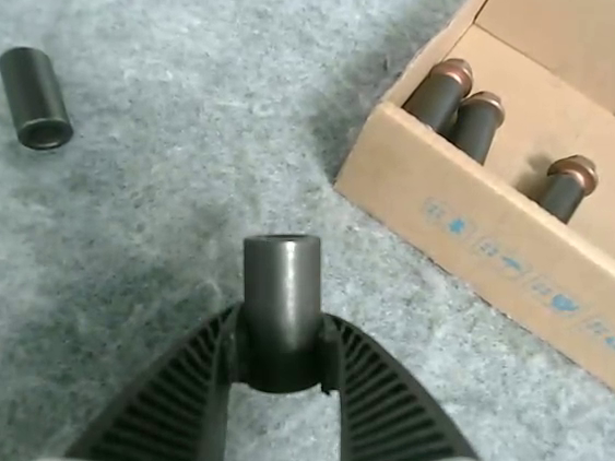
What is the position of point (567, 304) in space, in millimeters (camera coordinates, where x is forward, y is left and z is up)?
(167, -88, -25)

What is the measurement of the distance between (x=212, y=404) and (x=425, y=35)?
0.741 ft

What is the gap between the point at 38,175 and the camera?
173mm

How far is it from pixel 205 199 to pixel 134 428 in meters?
0.11

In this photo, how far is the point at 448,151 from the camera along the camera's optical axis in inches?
6.01

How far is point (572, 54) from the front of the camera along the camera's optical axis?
0.25 m

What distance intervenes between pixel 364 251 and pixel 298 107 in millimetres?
71

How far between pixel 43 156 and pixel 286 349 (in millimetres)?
124

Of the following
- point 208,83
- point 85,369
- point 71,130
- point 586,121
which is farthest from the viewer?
point 586,121

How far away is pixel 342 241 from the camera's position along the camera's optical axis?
187mm

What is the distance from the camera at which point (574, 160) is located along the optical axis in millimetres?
213

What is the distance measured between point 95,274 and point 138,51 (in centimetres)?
10.0

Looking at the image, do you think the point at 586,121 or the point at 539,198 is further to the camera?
the point at 586,121

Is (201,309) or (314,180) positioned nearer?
(201,309)

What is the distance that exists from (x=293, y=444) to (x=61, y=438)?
6.7 cm

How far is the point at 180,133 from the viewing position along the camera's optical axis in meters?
0.19

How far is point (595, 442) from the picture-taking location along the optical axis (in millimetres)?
174

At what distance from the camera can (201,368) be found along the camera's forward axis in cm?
9.8

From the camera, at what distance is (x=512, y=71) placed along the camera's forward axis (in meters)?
0.26

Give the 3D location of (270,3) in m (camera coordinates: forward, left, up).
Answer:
(0.239, 0.018, 0.110)

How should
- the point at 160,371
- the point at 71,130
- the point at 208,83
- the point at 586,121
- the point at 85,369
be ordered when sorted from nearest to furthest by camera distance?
the point at 160,371
the point at 85,369
the point at 71,130
the point at 208,83
the point at 586,121

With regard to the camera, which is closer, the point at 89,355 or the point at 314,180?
the point at 89,355

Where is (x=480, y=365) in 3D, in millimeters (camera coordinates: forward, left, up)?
(178, -62, -49)
